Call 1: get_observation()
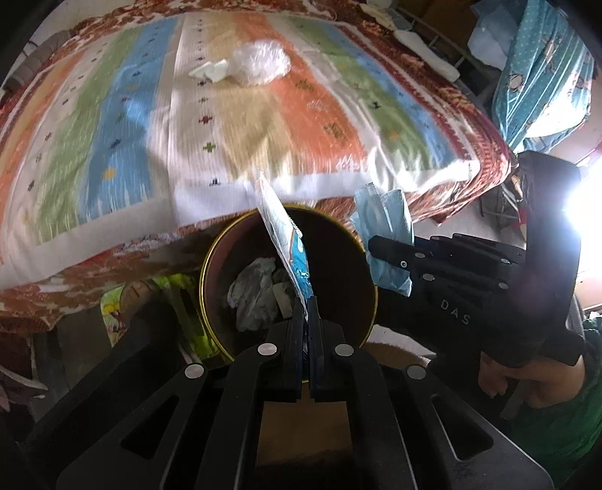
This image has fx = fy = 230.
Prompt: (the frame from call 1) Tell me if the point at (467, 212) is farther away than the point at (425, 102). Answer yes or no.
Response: yes

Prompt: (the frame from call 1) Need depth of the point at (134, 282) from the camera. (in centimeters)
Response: 40.5

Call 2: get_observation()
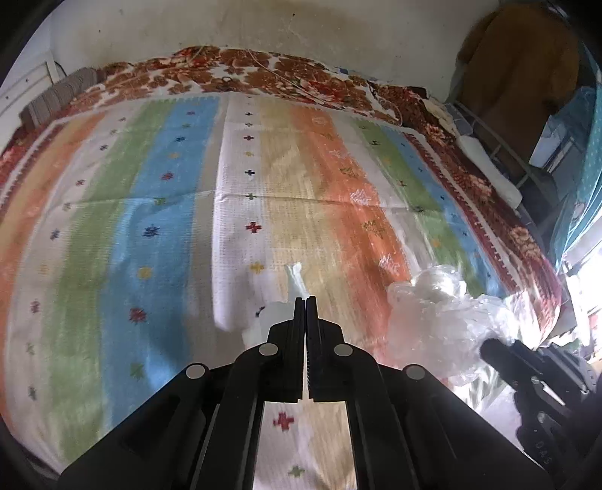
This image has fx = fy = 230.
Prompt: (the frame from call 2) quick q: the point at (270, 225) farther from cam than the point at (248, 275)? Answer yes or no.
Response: yes

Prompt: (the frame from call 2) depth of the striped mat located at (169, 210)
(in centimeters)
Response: 28.1

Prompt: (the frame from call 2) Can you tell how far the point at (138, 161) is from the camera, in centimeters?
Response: 31.6

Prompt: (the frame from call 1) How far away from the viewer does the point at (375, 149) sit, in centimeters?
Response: 35.5

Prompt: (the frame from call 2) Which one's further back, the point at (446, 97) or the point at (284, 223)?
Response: point at (446, 97)

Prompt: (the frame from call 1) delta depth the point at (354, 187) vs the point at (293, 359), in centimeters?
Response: 27.1

